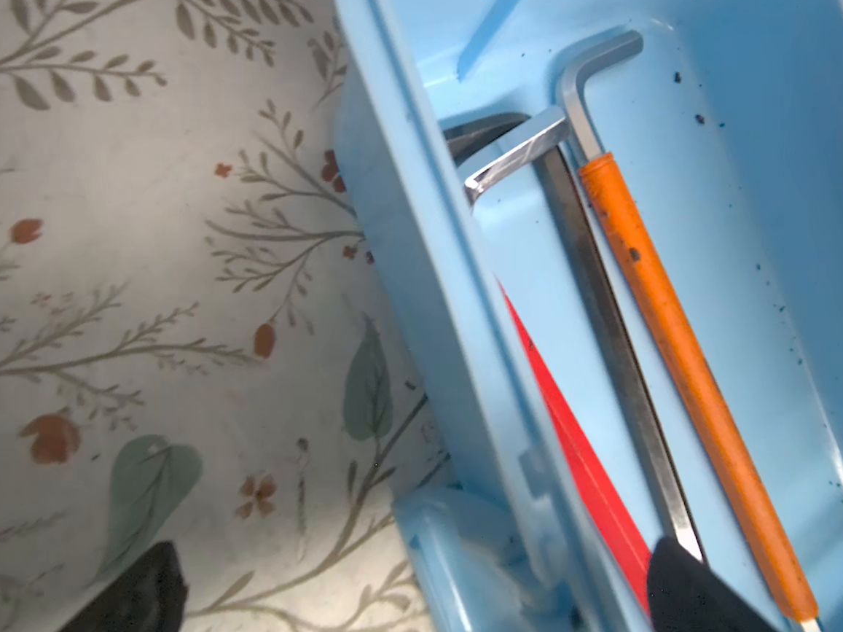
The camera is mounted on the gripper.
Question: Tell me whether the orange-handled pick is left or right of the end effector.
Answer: right

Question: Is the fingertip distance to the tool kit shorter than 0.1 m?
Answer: No

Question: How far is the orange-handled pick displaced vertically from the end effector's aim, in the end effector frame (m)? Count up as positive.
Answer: +0.048

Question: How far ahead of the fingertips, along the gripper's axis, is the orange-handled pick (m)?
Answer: 0.086

